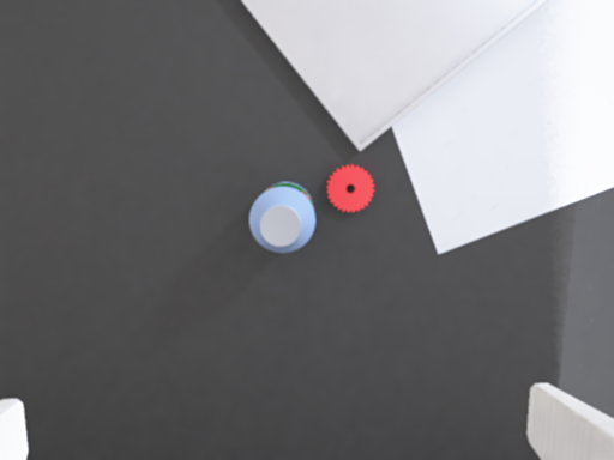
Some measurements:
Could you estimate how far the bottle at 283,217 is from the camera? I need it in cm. It's 36.9 centimetres away.
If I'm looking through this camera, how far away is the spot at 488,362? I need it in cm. 50.2 centimetres.
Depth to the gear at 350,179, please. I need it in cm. Estimated at 46.3 centimetres.
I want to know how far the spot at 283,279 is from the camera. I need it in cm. Maybe 48.8 centimetres.
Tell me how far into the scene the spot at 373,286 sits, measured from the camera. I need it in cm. 48.9 centimetres from the camera.
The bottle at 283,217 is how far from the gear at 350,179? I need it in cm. 11.6 centimetres or so.
